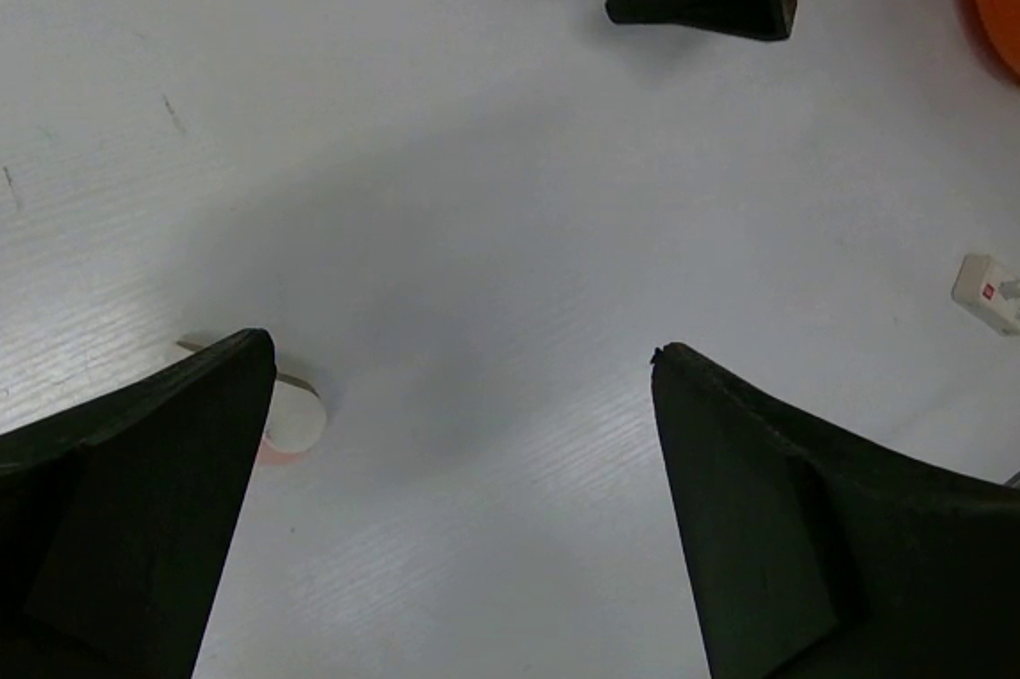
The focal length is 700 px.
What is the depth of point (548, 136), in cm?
34.0
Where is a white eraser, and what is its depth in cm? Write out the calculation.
Position in the image: (988, 289)
Edge pixels: (979, 318), (1012, 274)
Apparent span = √((1012 − 979)² + (318 − 274)²) = 55 px
Physical span ≈ 3.4 cm
Depth = focal length × physical span ÷ apparent span = 700 × 3.4 ÷ 55 = 43.3 cm
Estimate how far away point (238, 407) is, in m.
0.131
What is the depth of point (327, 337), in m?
0.302
